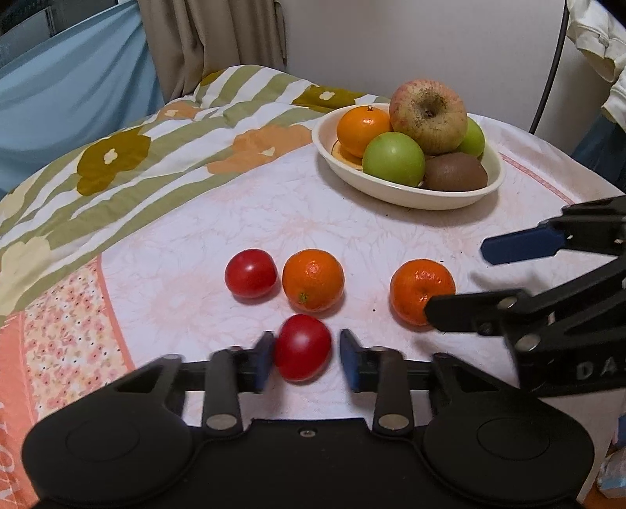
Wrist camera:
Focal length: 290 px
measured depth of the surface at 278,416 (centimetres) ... 14
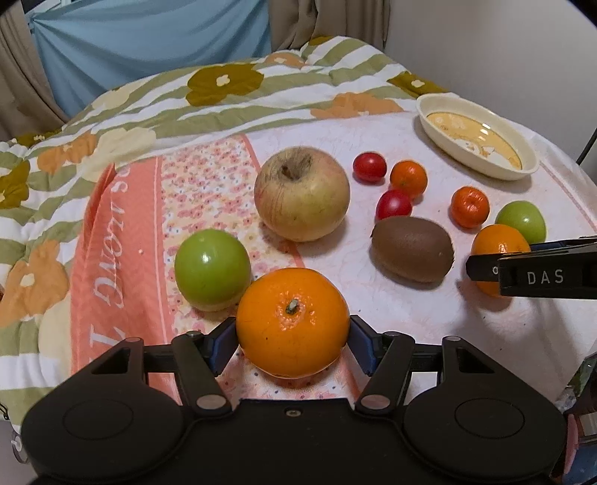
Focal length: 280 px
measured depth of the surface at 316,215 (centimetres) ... 18
